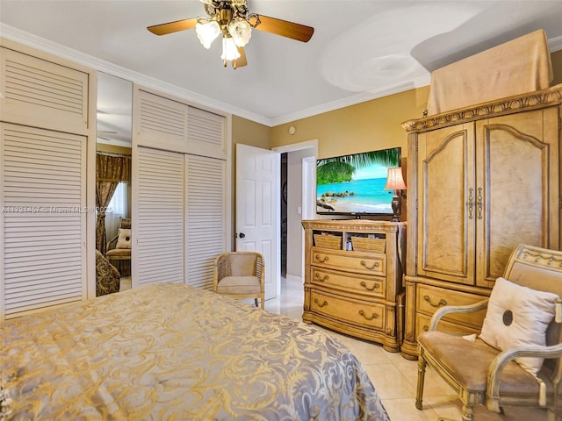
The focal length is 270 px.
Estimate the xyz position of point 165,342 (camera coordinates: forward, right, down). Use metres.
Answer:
(1.18, -0.50, 0.57)

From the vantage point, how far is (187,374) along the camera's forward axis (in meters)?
0.94

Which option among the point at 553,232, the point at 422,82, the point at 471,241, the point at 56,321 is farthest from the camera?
the point at 422,82

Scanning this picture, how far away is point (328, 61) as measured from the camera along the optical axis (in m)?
2.52

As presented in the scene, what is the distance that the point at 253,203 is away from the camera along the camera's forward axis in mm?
3877

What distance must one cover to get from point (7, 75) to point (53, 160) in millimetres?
677

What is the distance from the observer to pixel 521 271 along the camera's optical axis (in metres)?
1.72

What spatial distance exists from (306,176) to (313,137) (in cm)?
126

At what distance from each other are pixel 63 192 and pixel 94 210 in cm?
27

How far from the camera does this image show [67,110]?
7.89ft

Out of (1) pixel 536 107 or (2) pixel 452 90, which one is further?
(2) pixel 452 90

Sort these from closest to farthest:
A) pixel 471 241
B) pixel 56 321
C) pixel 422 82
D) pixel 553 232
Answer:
pixel 56 321
pixel 553 232
pixel 471 241
pixel 422 82

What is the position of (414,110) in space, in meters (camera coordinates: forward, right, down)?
(2.86, 1.40, -1.05)

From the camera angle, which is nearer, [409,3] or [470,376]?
[470,376]

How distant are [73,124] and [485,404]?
354cm

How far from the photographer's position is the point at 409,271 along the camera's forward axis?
7.87 feet

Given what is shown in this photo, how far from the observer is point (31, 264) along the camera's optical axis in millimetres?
2225

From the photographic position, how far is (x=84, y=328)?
1.31 m

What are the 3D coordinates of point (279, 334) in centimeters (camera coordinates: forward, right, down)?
(125, -1, 57)

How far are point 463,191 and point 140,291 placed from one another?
8.20ft

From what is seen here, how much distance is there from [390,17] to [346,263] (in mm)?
2119

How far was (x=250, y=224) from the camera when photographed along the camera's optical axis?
3.83 meters
